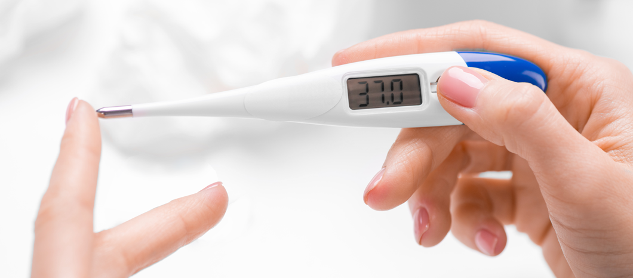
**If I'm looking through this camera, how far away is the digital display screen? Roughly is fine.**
The distance between the camera and the digital display screen comes out to 13 centimeters.

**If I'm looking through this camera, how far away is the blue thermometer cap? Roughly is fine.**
The distance between the camera and the blue thermometer cap comes out to 13 centimeters.

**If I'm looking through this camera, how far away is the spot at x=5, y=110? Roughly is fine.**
The distance between the camera and the spot at x=5, y=110 comes out to 18 centimeters.

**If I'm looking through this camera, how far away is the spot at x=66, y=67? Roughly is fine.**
The distance between the camera and the spot at x=66, y=67 comes out to 18 centimeters.

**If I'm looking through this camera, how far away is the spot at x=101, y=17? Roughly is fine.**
The distance between the camera and the spot at x=101, y=17 comes out to 19 centimeters.

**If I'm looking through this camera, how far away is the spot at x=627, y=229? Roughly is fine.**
The distance between the camera and the spot at x=627, y=229 comes out to 11 centimeters.

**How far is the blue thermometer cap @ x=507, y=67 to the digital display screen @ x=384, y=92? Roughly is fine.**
Between the blue thermometer cap @ x=507, y=67 and the digital display screen @ x=384, y=92, the distance is 4 centimeters.

